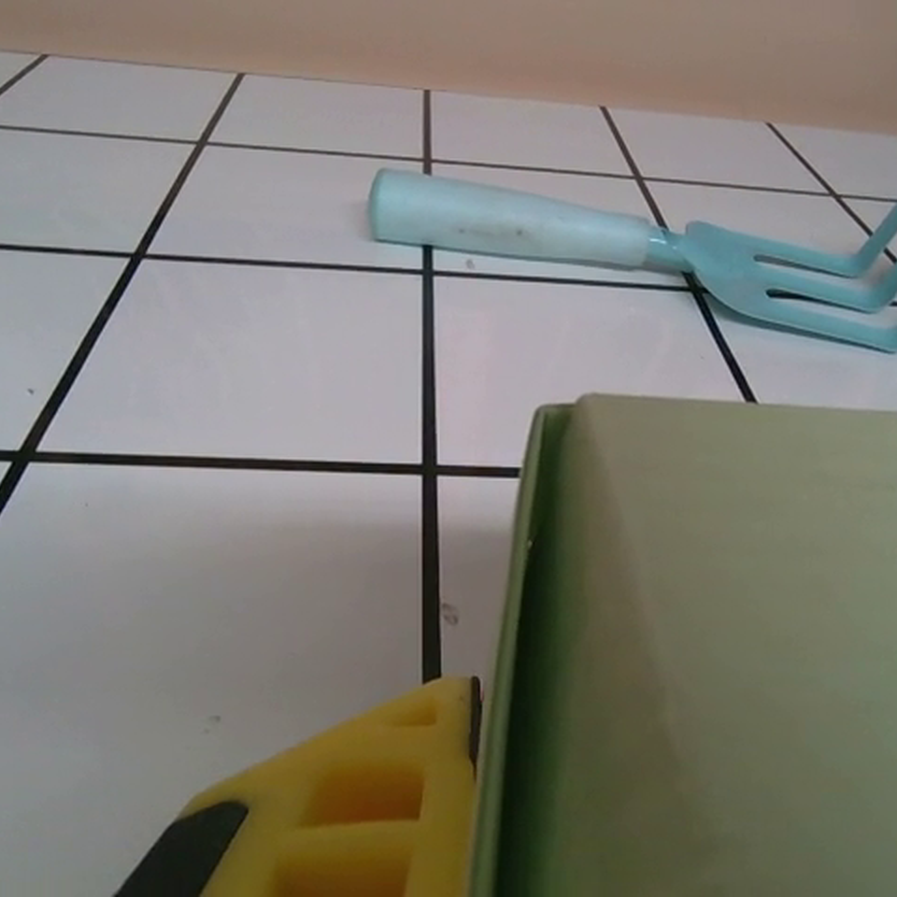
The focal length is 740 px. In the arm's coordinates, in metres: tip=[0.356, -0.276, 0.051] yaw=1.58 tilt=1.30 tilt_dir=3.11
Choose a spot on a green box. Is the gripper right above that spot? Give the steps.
Green box: at (793, 668)
Spot straight below the gripper: (459, 858)
Gap right in the picture ≈ 0.023 m
Gap up in the picture ≈ -0.009 m, ignoring height (the point only appears above the landing spot because of the viewpoint)
Picture right, in the arm's axes = (cos(yaw), sin(yaw)) = (cos(1.58), sin(1.58)) = (-0.009, 1.000)
Picture up, in the arm's axes = (-sin(yaw), cos(yaw)) = (-1.000, -0.009)
Move = gap right · picture right + gap up · picture up = 0.023 · (-0.009, 1.000) + (-0.009) · (-1.000, -0.009) = (0.009, 0.023) m
Target = tip + move = (0.356, -0.276) + (0.009, 0.023) = (0.365, -0.253) m
Distance to move = √(0.009² + 0.023²) = 0.025 m
Lined up (within 0.02 m)? 0.025 ≥ 0.02, so no
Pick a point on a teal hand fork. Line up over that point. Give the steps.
Teal hand fork: at (419, 210)
Spot straight below the gripper: (459, 858)
Gap right in the picture ≈ -0.024 m
Gap up in the picture ≈ 0.207 m
Picture right, in the arm's axes = (cos(yaw), sin(yaw)) = (cos(1.58), sin(1.58)) = (-0.009, 1.000)
Picture up, in the arm's axes = (-sin(yaw), cos(yaw)) = (-1.000, -0.009)
Move = gap right · picture right + gap up · picture up = -0.024 · (-0.009, 1.000) + 0.207 · (-1.000, -0.009) = (-0.207, -0.026) m
Target = tip + move = (0.356, -0.276) + (-0.207, -0.026) = (0.149, -0.302) m
Distance to move = √((-0.207)² + (-0.026)²) = 0.209 m
Lined up already (within 0.02 m)? 0.209 ≥ 0.02, so no
